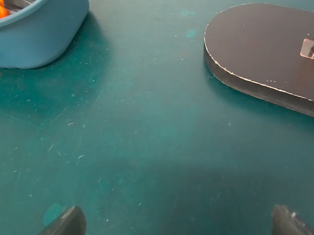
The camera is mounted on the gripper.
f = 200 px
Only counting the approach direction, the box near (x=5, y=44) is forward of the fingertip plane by 0.148 m.
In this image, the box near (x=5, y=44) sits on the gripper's left.
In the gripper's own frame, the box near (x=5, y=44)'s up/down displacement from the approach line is 0.050 m up.
